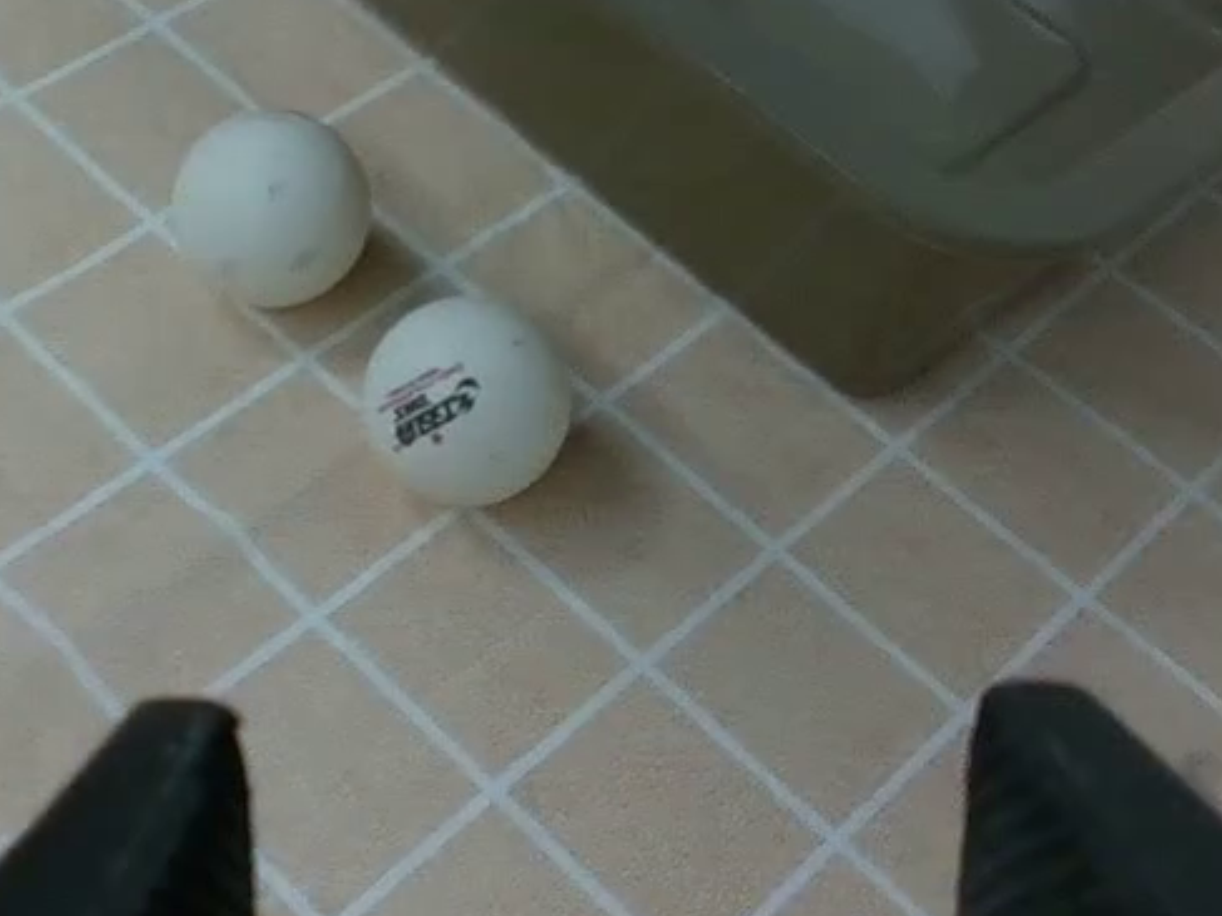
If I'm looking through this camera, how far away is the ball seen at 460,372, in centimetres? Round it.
42 cm
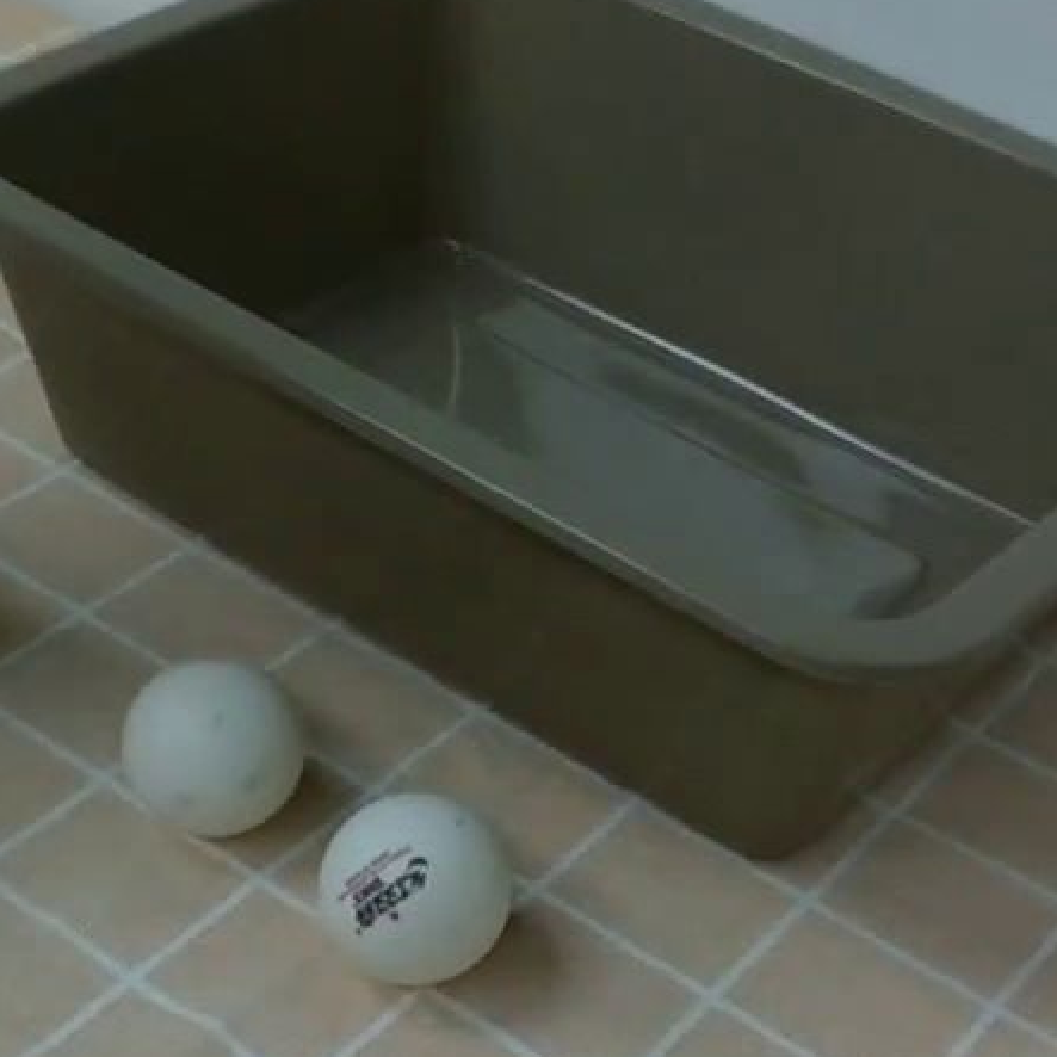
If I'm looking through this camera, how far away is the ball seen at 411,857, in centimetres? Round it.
44 cm
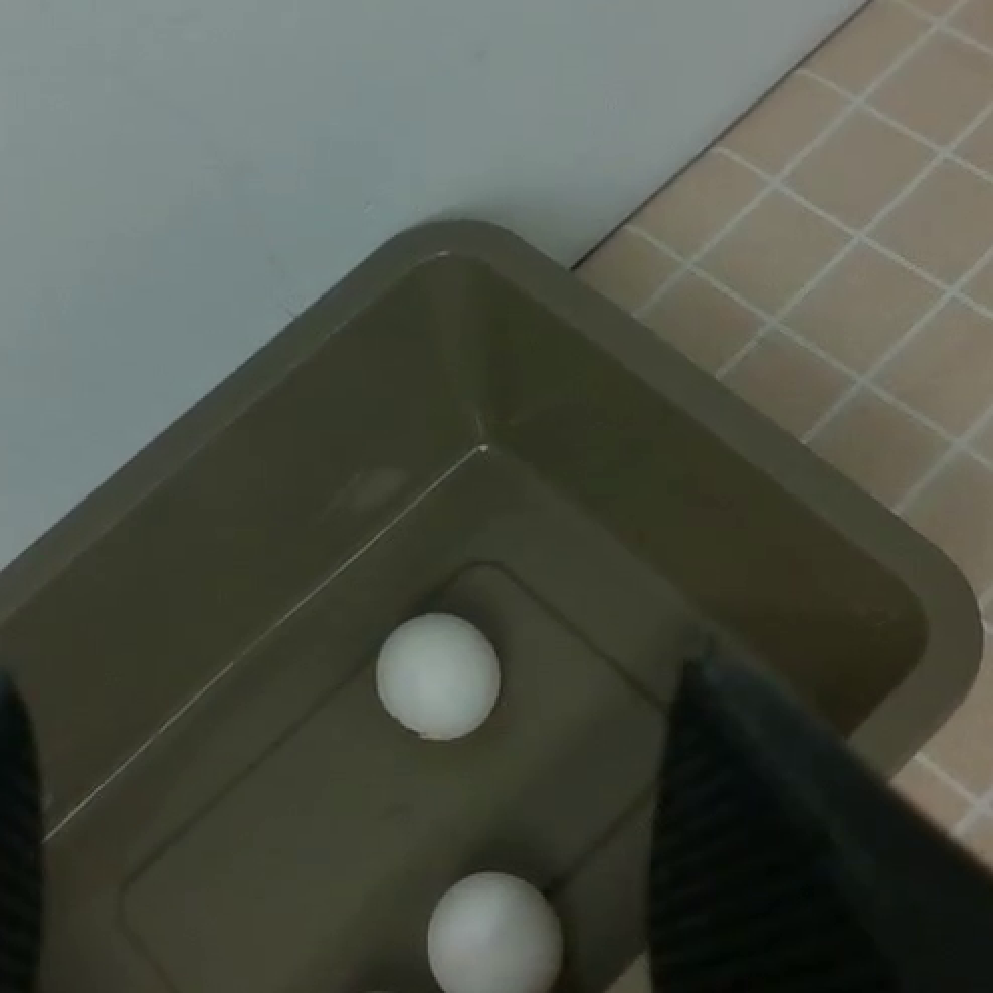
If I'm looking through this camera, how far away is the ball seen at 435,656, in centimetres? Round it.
56 cm
